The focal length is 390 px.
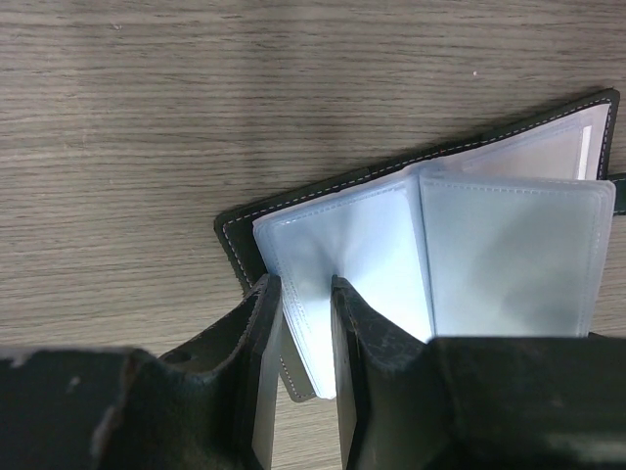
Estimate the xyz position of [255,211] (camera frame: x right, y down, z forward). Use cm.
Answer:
(-2.0, -0.9, 13.4)

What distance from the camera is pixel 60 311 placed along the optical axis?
14.0cm

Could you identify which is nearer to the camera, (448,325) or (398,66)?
(398,66)

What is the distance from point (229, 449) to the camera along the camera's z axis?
0.06 m

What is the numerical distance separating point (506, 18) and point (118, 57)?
0.12 meters

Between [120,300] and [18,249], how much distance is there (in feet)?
0.12

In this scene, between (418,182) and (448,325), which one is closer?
(418,182)

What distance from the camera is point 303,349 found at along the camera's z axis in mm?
165

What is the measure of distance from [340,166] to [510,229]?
0.199 feet

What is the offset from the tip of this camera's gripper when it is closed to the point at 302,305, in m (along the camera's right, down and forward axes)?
(-0.001, 0.009, 0.004)

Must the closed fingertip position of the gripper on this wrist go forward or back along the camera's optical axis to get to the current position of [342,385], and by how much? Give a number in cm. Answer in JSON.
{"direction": "back", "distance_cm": 5.5}

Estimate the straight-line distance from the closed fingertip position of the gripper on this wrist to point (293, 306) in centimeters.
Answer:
1.1

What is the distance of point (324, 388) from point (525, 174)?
0.12m

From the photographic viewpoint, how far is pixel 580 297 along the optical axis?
120 mm

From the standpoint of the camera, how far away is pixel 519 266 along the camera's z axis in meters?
0.13

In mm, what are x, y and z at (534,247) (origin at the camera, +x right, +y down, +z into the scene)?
(71, 3, 123)

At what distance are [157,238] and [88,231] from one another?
2.2 centimetres

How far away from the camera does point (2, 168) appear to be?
4.45 inches

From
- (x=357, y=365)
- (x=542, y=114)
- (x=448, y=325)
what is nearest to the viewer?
(x=357, y=365)

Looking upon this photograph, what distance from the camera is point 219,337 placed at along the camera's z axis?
0.09 metres

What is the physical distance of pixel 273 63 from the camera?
11.5 centimetres

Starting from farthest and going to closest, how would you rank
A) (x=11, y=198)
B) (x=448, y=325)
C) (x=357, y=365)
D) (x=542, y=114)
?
(x=448, y=325)
(x=542, y=114)
(x=11, y=198)
(x=357, y=365)

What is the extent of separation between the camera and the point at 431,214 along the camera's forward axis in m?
0.14

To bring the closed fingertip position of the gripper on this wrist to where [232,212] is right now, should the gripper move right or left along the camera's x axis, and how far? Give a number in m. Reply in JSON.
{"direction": "left", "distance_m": 0.025}

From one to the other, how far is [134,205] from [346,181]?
0.238ft

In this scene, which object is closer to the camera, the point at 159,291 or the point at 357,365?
the point at 357,365

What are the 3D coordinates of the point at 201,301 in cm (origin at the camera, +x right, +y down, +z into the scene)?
(-4.4, 2.5, 15.1)
